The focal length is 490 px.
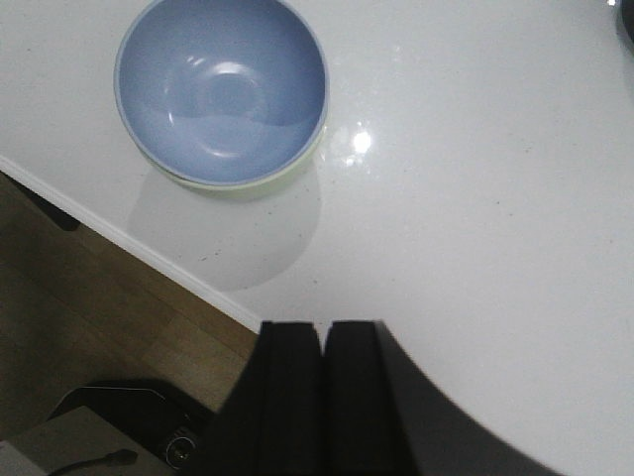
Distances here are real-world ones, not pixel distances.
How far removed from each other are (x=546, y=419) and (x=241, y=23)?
32.8cm

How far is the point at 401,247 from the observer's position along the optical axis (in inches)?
13.64

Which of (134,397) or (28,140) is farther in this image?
(134,397)

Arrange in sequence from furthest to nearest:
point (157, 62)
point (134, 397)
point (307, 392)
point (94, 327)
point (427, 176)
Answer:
point (94, 327) → point (134, 397) → point (427, 176) → point (157, 62) → point (307, 392)

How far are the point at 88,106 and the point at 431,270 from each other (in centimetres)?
29.6

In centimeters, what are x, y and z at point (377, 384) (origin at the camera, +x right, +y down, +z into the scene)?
(1.2, 2.9, 9.1)

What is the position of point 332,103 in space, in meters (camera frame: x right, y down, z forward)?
(0.015, -0.100, 0.396)

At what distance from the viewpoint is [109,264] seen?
110.8 cm

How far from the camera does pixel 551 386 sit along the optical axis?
1.019 feet

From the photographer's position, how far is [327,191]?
364 millimetres

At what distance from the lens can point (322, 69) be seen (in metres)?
0.321

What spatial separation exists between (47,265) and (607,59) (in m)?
1.121

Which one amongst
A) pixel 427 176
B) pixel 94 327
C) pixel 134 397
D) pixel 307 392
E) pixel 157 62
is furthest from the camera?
pixel 94 327

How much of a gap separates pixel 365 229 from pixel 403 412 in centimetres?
27.4

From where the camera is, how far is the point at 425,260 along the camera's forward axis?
343 mm

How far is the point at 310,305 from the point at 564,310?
170mm

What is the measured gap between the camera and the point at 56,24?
1.402 feet

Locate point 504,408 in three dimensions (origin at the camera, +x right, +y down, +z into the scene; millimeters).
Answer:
(119, 113, 306)

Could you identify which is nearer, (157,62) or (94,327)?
(157,62)

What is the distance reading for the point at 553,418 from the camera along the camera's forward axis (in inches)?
11.94

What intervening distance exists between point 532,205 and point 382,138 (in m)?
0.121

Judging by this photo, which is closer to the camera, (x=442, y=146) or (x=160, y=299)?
(x=442, y=146)

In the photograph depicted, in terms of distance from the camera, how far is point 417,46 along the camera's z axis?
1.375 feet
